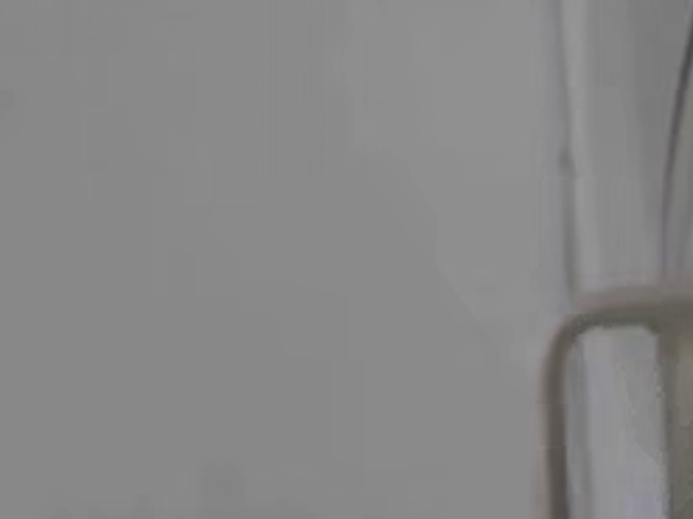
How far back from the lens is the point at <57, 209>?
About 0.613 metres from the camera.
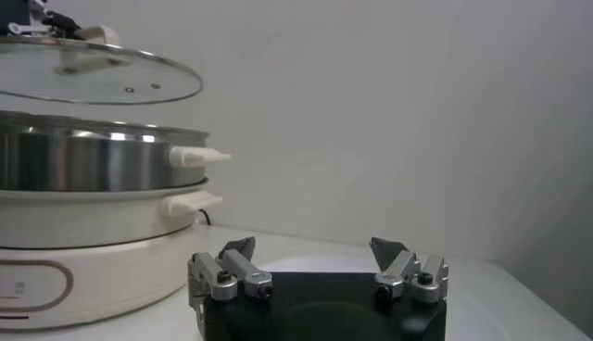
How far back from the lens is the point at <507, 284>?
About 0.518 metres from the camera.
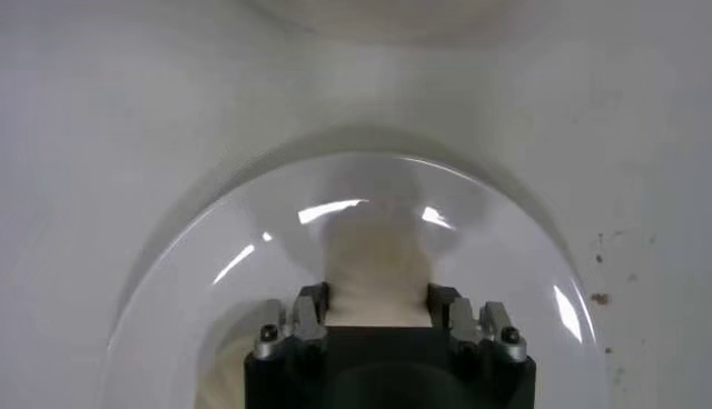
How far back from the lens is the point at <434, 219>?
About 0.243 metres from the camera.
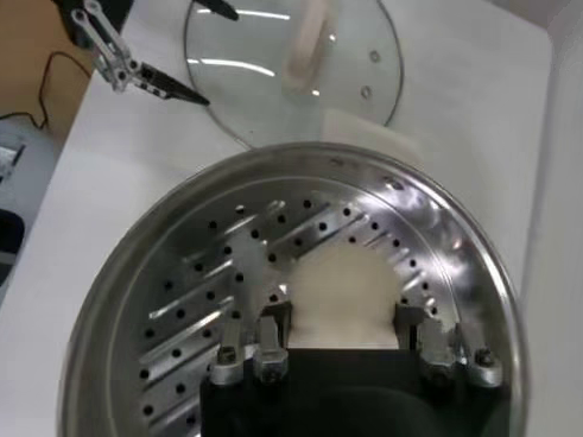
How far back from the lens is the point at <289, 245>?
About 0.313 metres from the camera.
